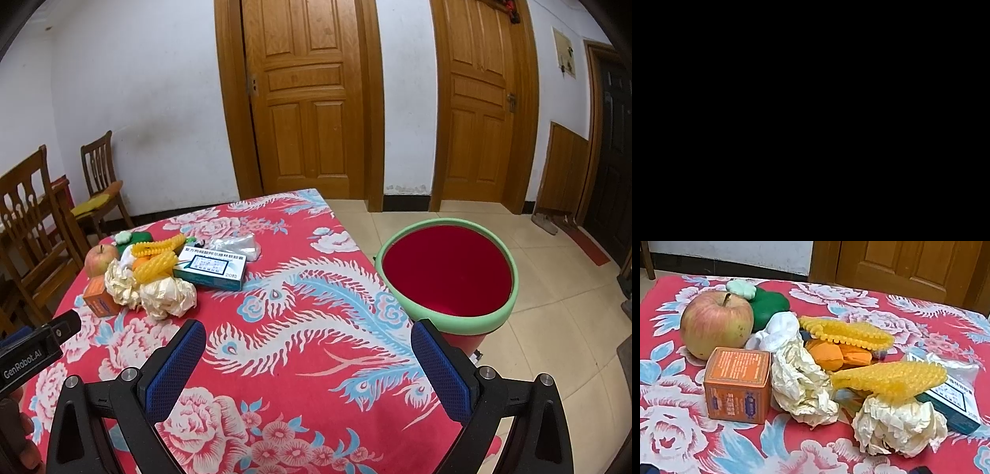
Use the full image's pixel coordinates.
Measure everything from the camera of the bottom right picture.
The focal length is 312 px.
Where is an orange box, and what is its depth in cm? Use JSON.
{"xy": [738, 385], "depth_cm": 23.0}
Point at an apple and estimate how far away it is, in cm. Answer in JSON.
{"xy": [717, 323], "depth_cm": 27.6}
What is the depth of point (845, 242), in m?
1.670
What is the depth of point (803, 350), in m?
0.243
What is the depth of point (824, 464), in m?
0.232
